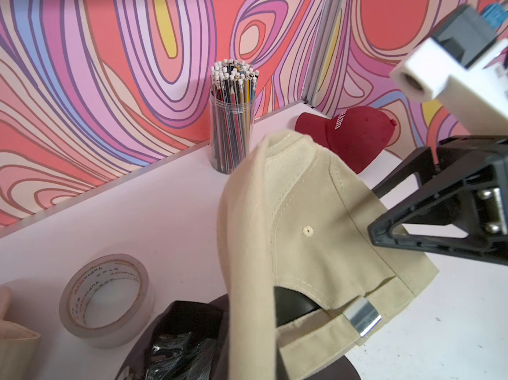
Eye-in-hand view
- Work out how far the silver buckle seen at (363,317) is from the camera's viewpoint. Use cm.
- It's about 17.7 cm away.
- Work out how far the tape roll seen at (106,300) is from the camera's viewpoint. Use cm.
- It's about 33.6 cm away.
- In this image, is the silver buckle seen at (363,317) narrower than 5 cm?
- yes
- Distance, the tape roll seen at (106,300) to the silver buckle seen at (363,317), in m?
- Around 0.322 m, point to point.
